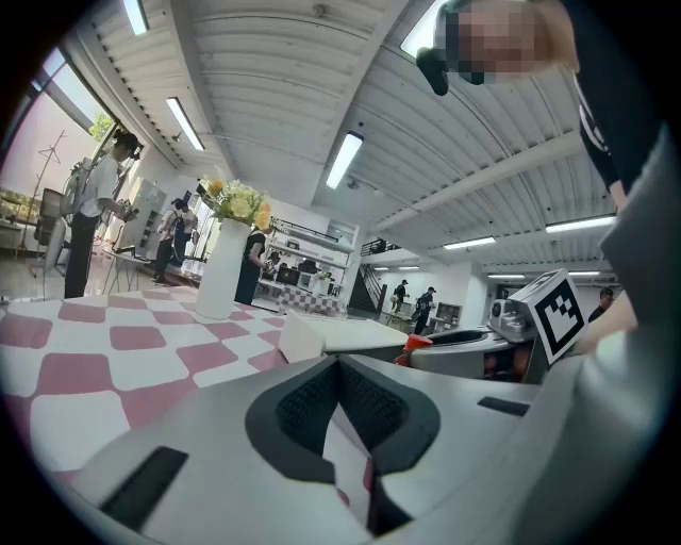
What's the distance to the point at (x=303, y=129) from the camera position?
183.4 cm

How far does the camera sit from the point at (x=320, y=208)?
398.1 cm

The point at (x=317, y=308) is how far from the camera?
205.2 cm

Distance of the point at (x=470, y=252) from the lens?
412.0 cm

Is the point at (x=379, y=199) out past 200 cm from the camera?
yes

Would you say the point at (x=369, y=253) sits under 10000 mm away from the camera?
yes

